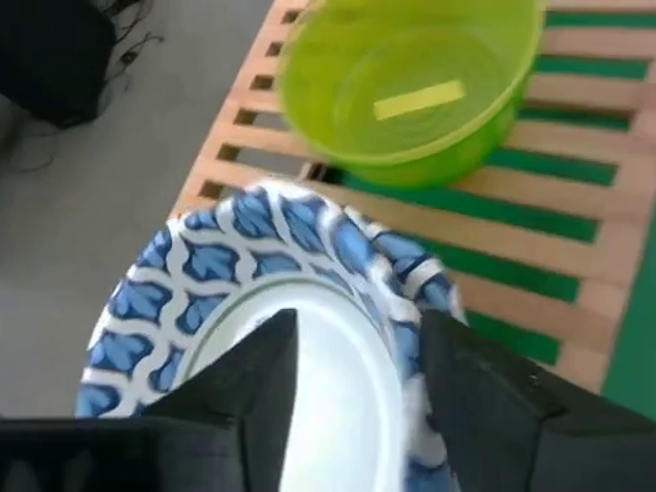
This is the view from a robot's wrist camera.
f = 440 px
1. The surface at (66, 211) or the surface at (29, 141): which one is nearer the camera? Answer in a sentence.
The nearer one is the surface at (66, 211).
2. Tell me how far into the scene the surface at (130, 56) sits, measured from the camera. Tell me briefly.
Somewhere near 221.3 cm.
3. Length of the straight line joining the surface at (309, 465) and the surface at (29, 141)? Tell me briefly.
Just about 278.8 cm.
4. does the surface at (421, 211) sit further than 14 cm away from the lens
True or false?
True.
5. Need depth of the surface at (309, 465) from the camera. Answer in a sentence.
The depth is 19.7 cm.
